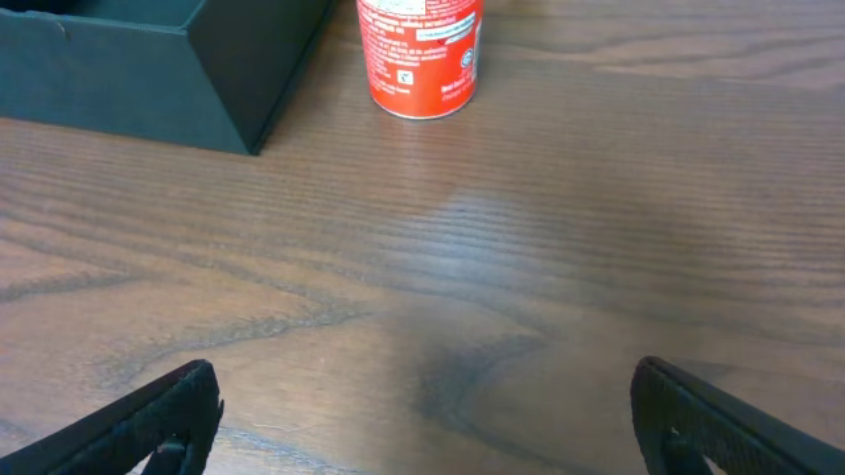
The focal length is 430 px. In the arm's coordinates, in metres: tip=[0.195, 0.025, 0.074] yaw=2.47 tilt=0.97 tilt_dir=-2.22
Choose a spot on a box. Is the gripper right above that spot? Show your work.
Box: at (174, 71)
Going straight down, the gripper lands at: (426, 436)
Error right in the picture ~ -0.111 m
Error up in the picture ~ 0.143 m
Picture right, in the arm's axes = (cos(yaw), sin(yaw)) = (cos(2.47), sin(2.47)) = (-0.783, 0.622)
Picture up, in the arm's axes = (-sin(yaw), cos(yaw)) = (-0.622, -0.783)
Move = error right * picture right + error up * picture up = -0.111 * (-0.783, 0.622) + 0.143 * (-0.622, -0.783) = (-0.002, -0.181) m
Target = tip + move = (0.195, 0.025) + (-0.002, -0.181) = (0.193, -0.156) m
Length of the move = sqrt((-0.002)**2 + (-0.181)**2) = 0.181 m
Lined up (within 0.02 m)? 0.181 >= 0.02, so no
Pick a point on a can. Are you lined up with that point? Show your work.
Can: at (420, 33)
Going straight down, the gripper lands at: (426, 436)
Error right in the picture ~ -0.001 m
Error up in the picture ~ 0.168 m
Picture right, in the arm's axes = (cos(yaw), sin(yaw)) = (cos(2.47), sin(2.47)) = (-0.783, 0.622)
Picture up, in the arm's axes = (-sin(yaw), cos(yaw)) = (-0.622, -0.783)
Move = error right * picture right + error up * picture up = -0.001 * (-0.783, 0.622) + 0.168 * (-0.622, -0.783) = (-0.104, -0.132) m
Target = tip + move = (0.195, 0.025) + (-0.104, -0.132) = (0.091, -0.107) m
Length of the move = sqrt((-0.104)**2 + (-0.132)**2) = 0.168 m
Lined up (within 0.02 m)? 0.168 >= 0.02, so no
